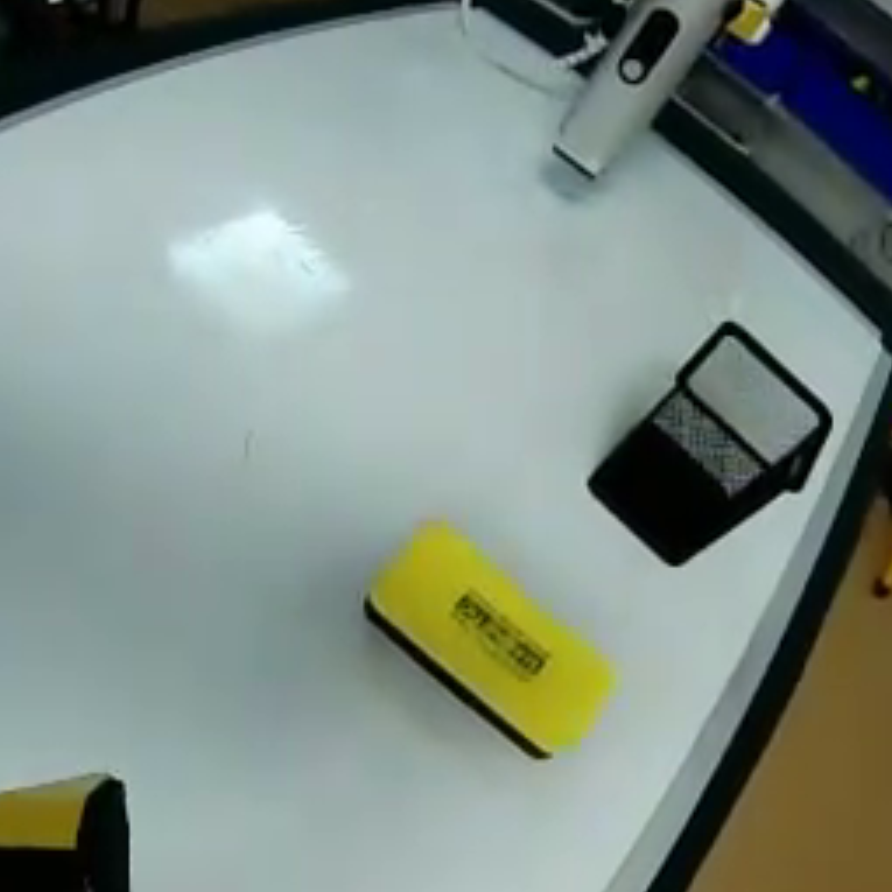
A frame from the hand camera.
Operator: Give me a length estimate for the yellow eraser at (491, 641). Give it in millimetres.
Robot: 111
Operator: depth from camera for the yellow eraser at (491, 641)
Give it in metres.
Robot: 0.305
